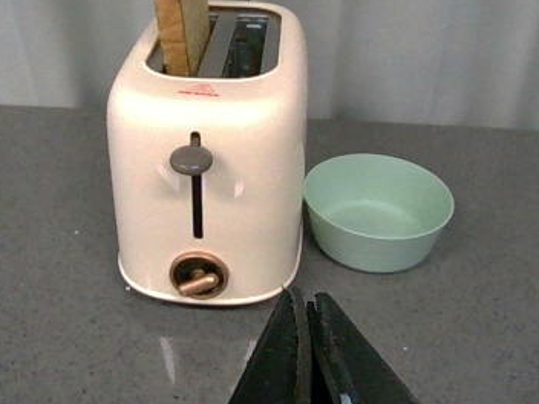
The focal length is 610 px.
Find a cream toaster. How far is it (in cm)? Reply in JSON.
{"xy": [210, 178], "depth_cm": 36.3}
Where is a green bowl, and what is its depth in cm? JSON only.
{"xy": [377, 210], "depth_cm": 54.7}
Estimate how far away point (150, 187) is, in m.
0.374
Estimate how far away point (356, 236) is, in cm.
44.2
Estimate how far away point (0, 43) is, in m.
0.678
